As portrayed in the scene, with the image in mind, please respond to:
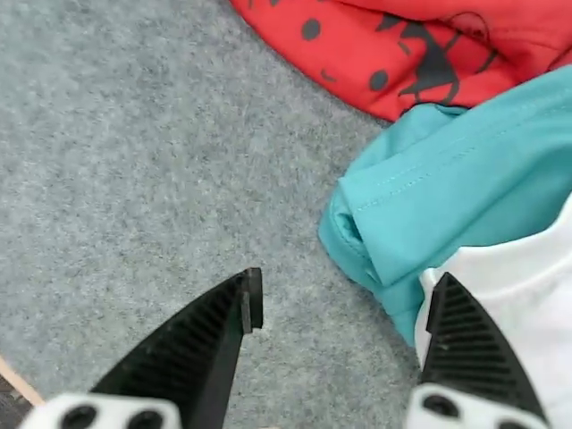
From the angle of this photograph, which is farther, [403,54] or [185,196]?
[185,196]

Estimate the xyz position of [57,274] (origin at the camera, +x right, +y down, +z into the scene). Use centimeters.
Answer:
(-11.9, 3.5, 22.2)

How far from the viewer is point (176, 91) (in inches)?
8.26

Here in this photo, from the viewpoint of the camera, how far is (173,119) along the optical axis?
211 millimetres

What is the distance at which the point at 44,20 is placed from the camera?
206 mm

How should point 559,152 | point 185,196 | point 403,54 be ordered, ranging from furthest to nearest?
point 185,196
point 403,54
point 559,152

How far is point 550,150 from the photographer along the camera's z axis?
6.16 inches

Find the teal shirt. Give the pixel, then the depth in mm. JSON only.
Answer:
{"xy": [447, 197], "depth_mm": 172}

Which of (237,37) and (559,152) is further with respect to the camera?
(237,37)

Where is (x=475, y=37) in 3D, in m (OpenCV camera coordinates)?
(0.084, -0.073, 0.172)

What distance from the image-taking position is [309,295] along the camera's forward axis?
0.222 meters

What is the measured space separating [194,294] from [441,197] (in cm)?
13.5

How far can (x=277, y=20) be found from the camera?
0.643ft

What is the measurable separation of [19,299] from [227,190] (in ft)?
0.424

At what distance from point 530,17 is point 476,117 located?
0.137 ft

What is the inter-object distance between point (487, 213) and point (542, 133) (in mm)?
37

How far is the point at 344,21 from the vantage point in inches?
7.57

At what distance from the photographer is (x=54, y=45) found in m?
0.207
